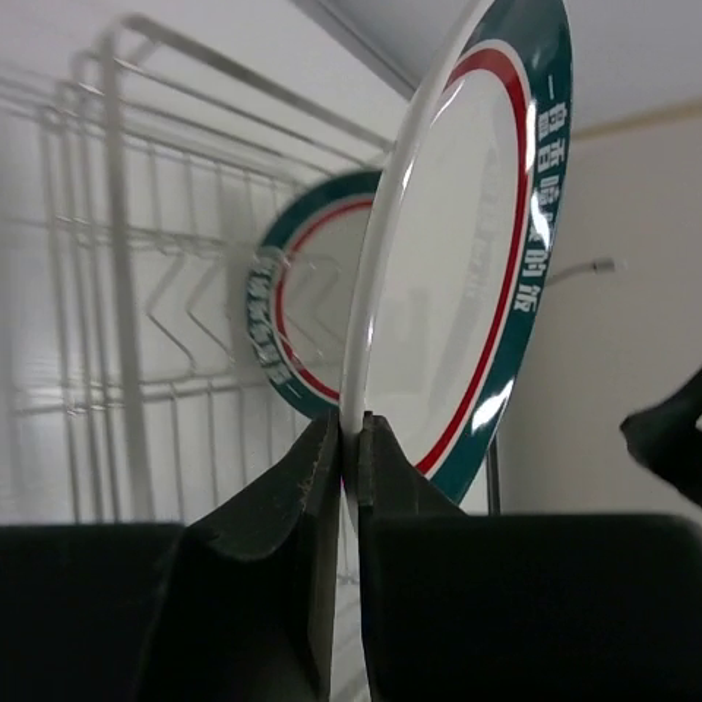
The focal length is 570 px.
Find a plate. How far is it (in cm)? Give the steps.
Pixel: (302, 274)
Endpoints: (281, 395), (321, 184)
Size in the image = √((321 - 281)² + (395 - 184)²) = 215 px
Real size ≈ 16.9 cm
Depth = focal length · real size / size in the image = 570 · 16.9 / 215 = 44.8 cm
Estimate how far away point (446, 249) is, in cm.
19.5
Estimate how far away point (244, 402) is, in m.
0.461
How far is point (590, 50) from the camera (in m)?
0.768
